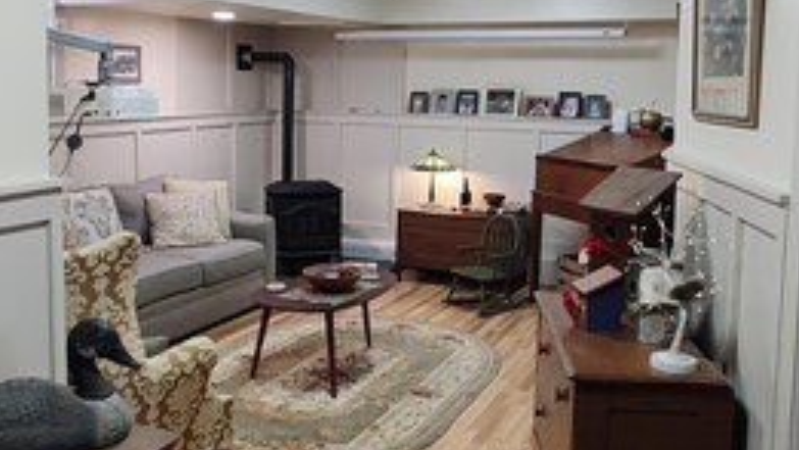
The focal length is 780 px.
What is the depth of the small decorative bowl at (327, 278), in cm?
436.9
